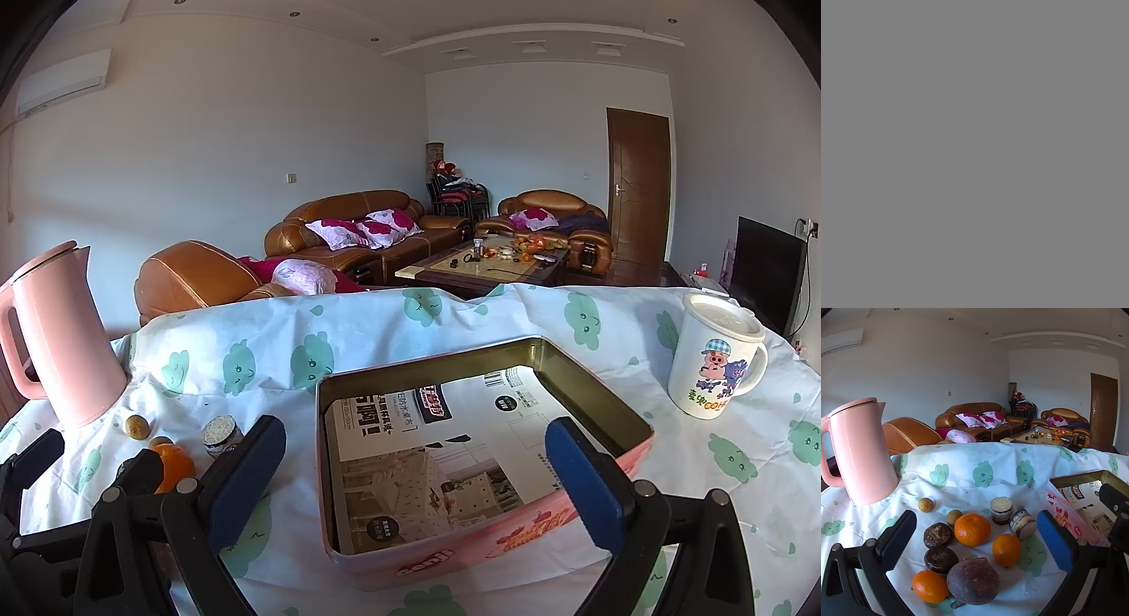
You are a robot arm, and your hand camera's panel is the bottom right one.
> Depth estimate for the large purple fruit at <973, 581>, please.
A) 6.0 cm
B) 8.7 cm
B)
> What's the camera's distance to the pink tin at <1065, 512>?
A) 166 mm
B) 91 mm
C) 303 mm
A)
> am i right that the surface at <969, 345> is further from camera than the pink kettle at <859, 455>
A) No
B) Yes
B)
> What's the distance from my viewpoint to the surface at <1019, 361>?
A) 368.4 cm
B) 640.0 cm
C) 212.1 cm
A)
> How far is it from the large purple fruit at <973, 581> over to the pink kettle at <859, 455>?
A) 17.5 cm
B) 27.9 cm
B)
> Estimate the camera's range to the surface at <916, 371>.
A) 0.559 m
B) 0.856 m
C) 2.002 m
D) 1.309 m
C)
